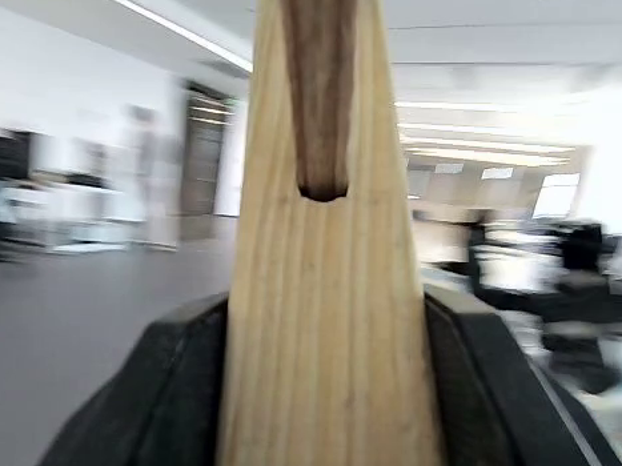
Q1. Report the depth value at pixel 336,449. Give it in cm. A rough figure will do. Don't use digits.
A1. Seven centimetres

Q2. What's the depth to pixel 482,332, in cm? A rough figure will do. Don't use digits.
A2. Six centimetres

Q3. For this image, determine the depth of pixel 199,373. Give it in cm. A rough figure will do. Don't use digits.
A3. Seven centimetres

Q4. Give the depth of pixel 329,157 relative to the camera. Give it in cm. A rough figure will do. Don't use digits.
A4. Eight centimetres

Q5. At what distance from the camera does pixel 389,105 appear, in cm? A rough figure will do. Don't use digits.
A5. Ten centimetres

